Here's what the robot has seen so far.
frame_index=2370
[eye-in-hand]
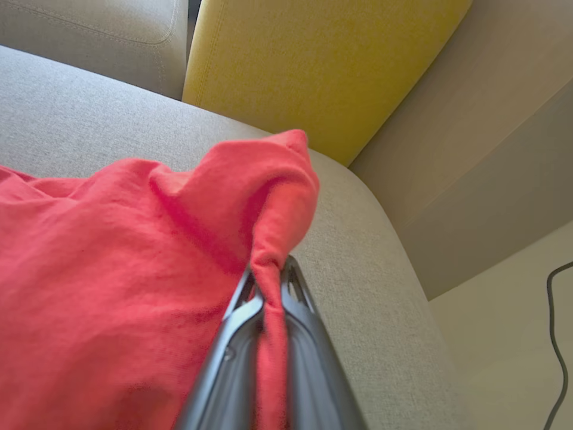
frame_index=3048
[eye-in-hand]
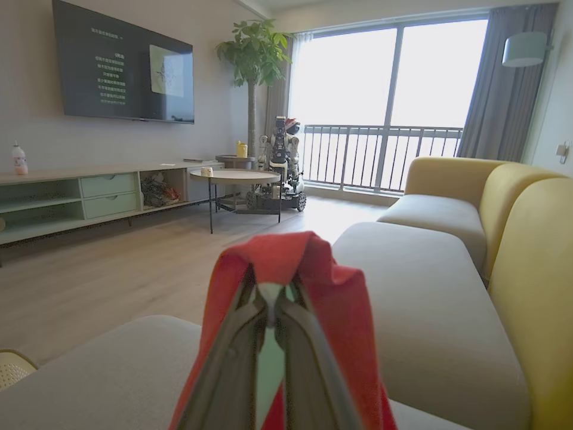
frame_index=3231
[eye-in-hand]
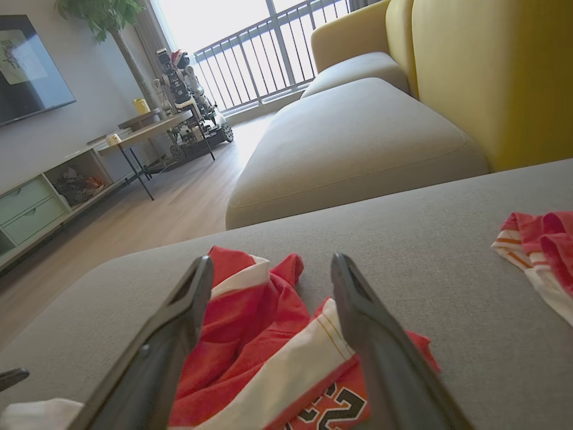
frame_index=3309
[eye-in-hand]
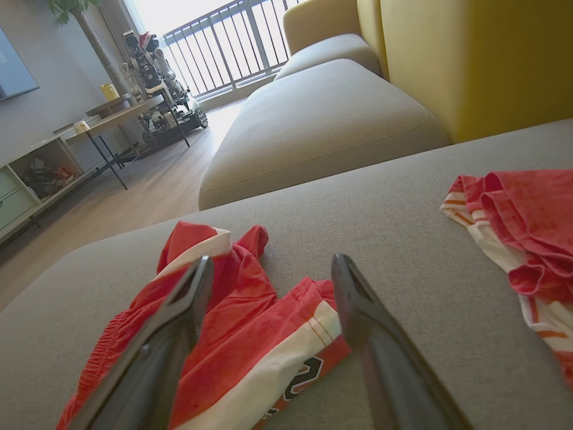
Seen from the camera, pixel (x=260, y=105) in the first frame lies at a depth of 43.1 centimetres.
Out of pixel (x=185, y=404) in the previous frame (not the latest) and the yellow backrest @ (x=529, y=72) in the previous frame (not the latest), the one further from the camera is the yellow backrest @ (x=529, y=72) in the previous frame (not the latest).
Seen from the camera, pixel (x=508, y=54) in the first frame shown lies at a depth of 32.0 centimetres.
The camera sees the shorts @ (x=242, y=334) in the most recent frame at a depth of 21.2 centimetres.
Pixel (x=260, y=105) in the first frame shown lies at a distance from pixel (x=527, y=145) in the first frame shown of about 32.4 centimetres.
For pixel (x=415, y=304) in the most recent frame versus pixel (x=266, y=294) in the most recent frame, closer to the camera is pixel (x=415, y=304) in the most recent frame.
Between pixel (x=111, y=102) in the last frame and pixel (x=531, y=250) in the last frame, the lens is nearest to pixel (x=531, y=250) in the last frame.
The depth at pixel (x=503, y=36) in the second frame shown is 271.6 centimetres.
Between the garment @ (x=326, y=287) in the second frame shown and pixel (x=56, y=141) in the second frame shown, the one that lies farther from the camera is pixel (x=56, y=141) in the second frame shown.
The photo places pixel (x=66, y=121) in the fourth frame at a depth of 239.8 centimetres.
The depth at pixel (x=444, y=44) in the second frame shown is 303.4 centimetres.
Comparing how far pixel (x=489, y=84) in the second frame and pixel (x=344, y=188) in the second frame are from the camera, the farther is pixel (x=344, y=188) in the second frame.
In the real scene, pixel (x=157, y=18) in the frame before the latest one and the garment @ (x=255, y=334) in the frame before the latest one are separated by 369.6 centimetres, point to point.
